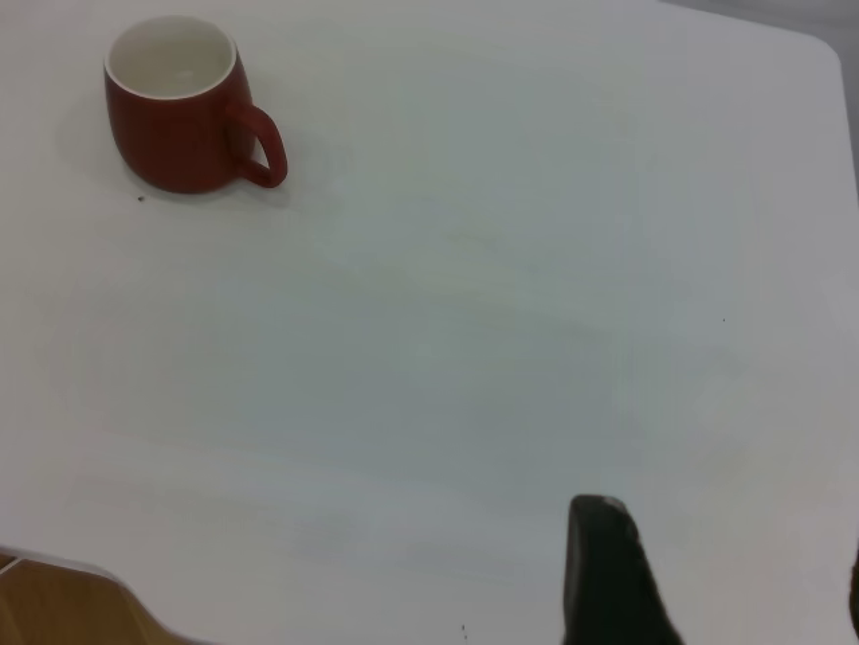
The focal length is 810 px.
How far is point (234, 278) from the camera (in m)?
0.551
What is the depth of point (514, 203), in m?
0.605
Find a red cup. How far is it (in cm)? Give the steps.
Position in the image: (185, 124)
Edge pixels: (118, 148), (247, 84)
Size in the image = √((247 − 118)² + (148 − 84)²) = 144 px
Physical size ≈ 9.8 cm
Depth = focal length × physical size / size in the image = 810 × 9.8 / 144 = 55.1 cm
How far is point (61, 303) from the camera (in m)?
0.531
